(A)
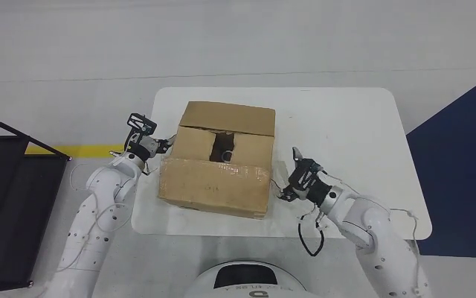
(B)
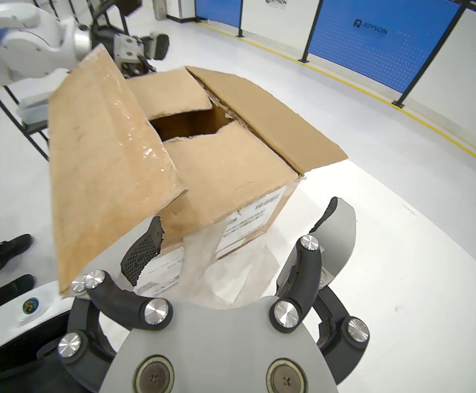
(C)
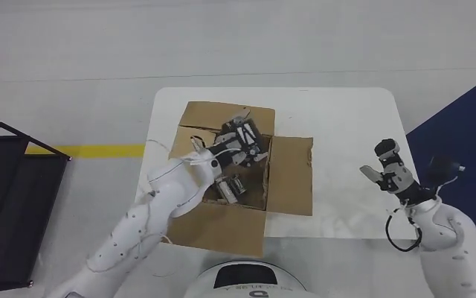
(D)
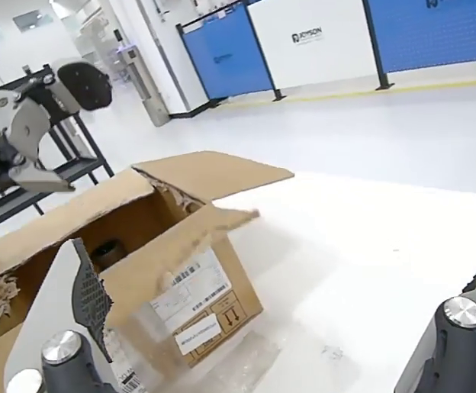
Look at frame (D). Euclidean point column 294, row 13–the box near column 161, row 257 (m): 3.66
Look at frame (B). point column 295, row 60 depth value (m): 2.55
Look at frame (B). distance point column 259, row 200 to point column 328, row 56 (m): 3.13
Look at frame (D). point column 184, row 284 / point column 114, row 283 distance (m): 0.07
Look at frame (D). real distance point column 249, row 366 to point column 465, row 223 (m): 0.32
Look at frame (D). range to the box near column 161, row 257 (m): 0.36
